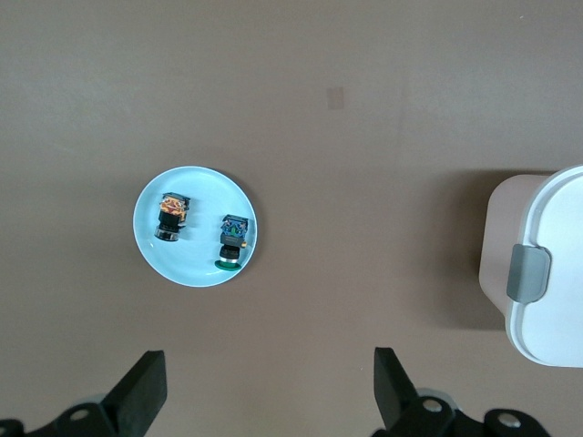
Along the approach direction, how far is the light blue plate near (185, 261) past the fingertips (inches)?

Approximately 15.1 inches

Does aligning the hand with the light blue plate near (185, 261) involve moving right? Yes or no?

No

